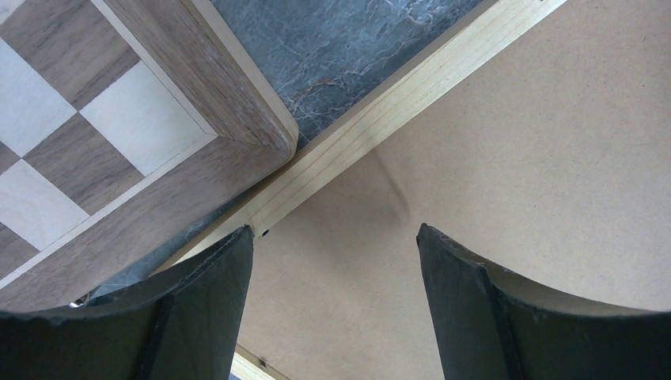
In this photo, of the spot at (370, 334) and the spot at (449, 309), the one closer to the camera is the spot at (449, 309).
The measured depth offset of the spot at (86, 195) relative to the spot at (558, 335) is 0.076 meters.
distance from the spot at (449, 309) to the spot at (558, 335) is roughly 0.055 meters
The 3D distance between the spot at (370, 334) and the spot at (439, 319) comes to 0.092 meters.
